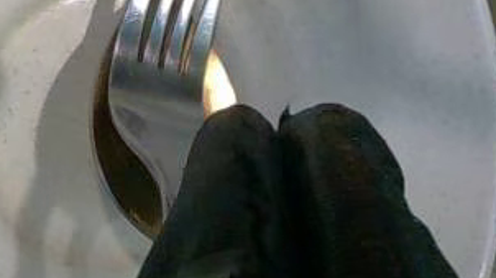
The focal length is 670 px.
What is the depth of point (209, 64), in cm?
16.3
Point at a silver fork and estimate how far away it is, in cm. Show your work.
Position in the image: (166, 35)
Edges: (112, 59), (205, 74)
Apparent span = √((205 - 112)² + (74 - 59)²) = 94 px
Actual span ≈ 2.2 cm
Distance = focal length · actual span / apparent span = 670 · 2.2 / 94 = 15.7 cm
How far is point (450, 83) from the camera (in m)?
0.16
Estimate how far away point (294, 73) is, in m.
0.17
